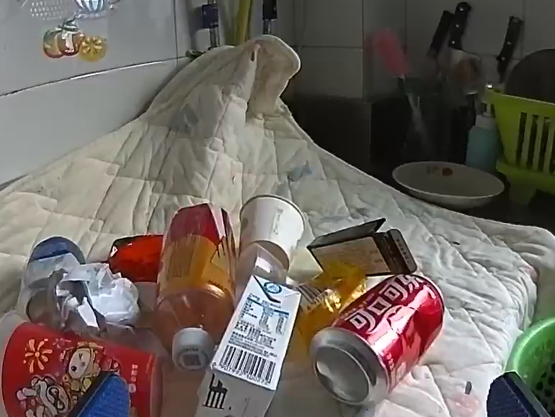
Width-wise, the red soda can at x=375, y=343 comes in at 6 cm.
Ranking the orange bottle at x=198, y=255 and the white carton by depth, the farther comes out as the orange bottle.
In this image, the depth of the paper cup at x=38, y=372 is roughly 24 cm.
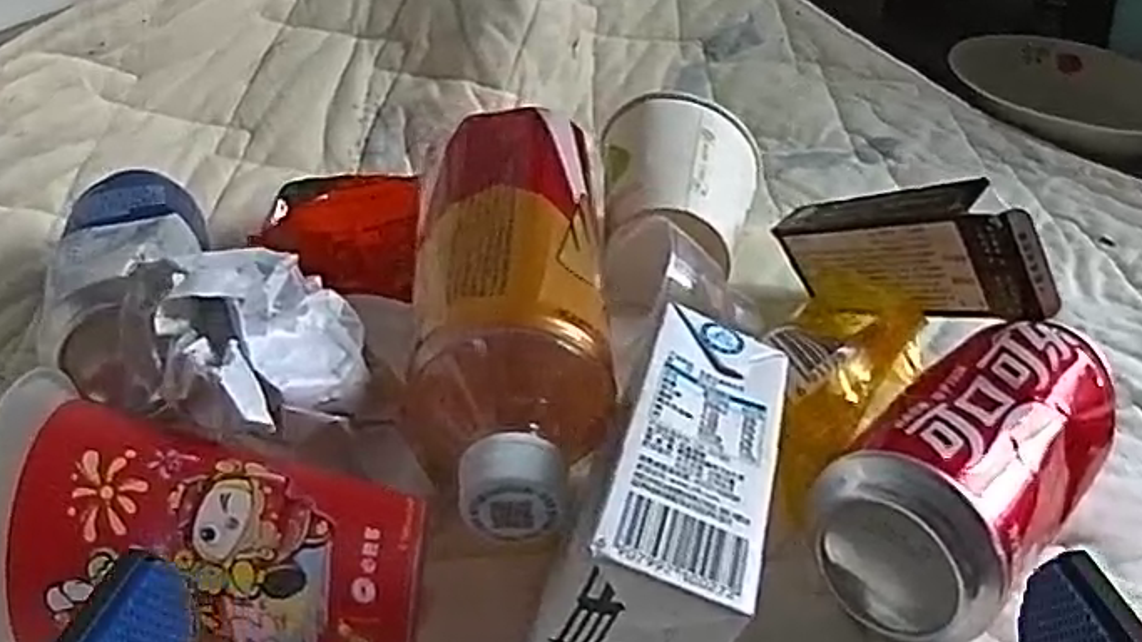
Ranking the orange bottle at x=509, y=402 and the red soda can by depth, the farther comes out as the orange bottle.
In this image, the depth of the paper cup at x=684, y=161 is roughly 43 cm.
